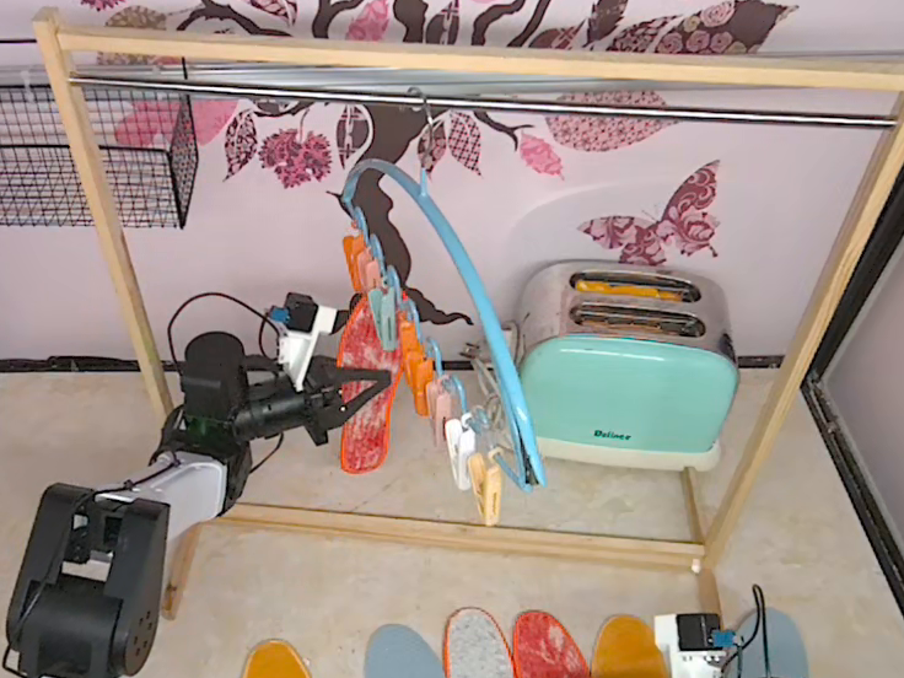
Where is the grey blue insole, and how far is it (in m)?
(403, 666), 0.954 m
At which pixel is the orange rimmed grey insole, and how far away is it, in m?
(477, 652), 0.956 m
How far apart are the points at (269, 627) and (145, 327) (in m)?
0.36
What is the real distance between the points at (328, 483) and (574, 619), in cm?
33.6
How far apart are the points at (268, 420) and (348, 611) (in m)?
0.25
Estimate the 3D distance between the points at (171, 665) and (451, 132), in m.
0.68
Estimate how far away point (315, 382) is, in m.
0.90
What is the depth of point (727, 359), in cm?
100.9
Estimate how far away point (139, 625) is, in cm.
63.7
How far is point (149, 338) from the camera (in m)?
0.85
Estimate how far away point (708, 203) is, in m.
1.10
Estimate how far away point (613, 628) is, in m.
0.98
